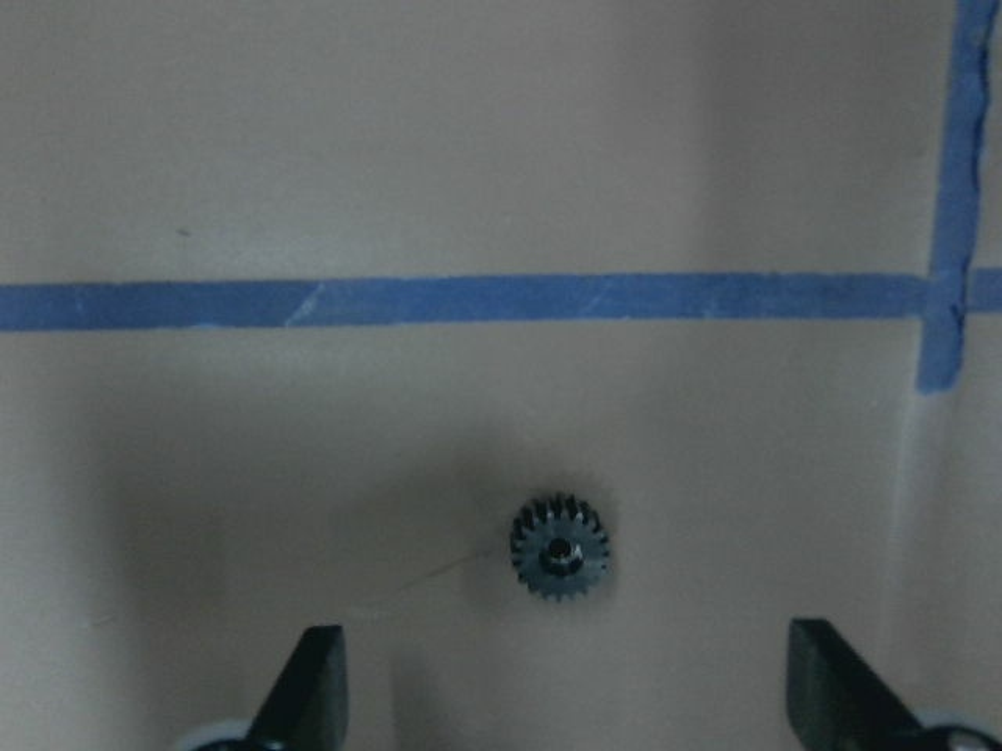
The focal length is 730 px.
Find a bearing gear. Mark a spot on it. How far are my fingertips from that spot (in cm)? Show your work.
Where the fingertips would meet: pixel (561, 638), depth ~ 16.0 cm
Bearing gear: pixel (558, 535), depth ~ 16.3 cm
Forward = object depth - fingertip depth = 16.3 - 16.0 = 0.3 cm
Right of the fingertips ~ -0.1 cm
Down from the fingertips ~ -2.2 cm
Total distance = sqrt(forward**2 + right**2 + down**2) = sqrt(0.3**2 + (-0.1)**2 + (-2.2)**2) = 2.2 cm
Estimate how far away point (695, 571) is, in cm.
17.1
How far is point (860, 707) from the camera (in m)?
0.113
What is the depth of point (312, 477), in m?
0.164
